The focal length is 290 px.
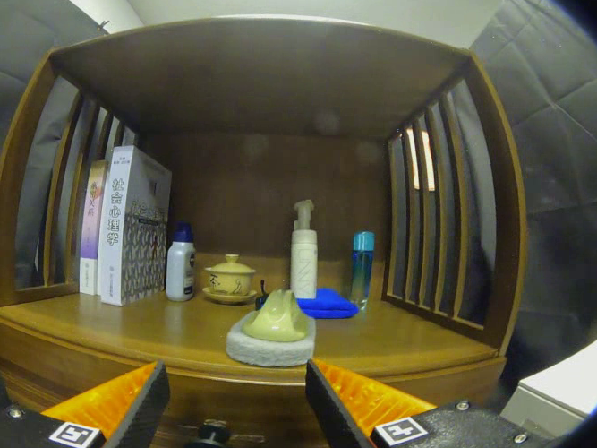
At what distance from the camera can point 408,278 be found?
46.0cm

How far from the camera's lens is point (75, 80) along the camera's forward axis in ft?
0.94

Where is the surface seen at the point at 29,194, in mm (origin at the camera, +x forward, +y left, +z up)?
(609, 800, 122)

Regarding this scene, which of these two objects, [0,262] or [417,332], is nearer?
[0,262]

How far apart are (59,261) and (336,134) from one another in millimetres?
555

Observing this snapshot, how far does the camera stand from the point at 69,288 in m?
0.32

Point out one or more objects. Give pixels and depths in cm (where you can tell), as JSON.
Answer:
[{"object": "blue cloth", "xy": [328, 304], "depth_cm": 38.8}, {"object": "countertop stand books", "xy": [132, 228], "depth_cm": 34.6}, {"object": "yellow lidded cup", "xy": [230, 276], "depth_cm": 40.9}, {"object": "blue cap", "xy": [184, 232], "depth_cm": 41.0}, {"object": "white pump bottle", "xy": [303, 255], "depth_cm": 46.3}, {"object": "white box", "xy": [574, 380]}]

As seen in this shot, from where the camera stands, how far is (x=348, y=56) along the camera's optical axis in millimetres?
310

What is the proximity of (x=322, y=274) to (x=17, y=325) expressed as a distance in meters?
0.49

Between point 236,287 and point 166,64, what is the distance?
377 mm

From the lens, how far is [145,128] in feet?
1.67

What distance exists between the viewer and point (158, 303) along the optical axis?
36.5 centimetres

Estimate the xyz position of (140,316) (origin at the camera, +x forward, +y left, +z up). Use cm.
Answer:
(28.8, 17.8, -12.4)

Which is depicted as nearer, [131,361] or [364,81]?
[131,361]

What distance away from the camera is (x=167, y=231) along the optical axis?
522 millimetres

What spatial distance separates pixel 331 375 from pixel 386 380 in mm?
110

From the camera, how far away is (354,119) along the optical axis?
0.50 metres

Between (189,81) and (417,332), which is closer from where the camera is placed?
(417,332)
